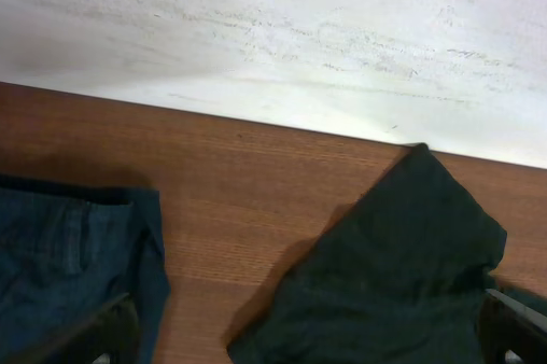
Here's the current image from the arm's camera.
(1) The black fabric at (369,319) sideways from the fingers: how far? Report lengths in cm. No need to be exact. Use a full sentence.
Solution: The left/right gap between the gripper fingers and the black fabric at (369,319) measures 5 cm right.
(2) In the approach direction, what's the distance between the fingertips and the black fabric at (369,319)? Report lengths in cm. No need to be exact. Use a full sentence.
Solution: To be level with the black fabric at (369,319), the gripper must still advance 15 cm.
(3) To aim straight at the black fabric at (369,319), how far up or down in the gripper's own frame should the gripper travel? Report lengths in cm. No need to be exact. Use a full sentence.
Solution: The end-effector-frame vertical offset from the gripper line to the black fabric at (369,319) comes out to 17 cm down.
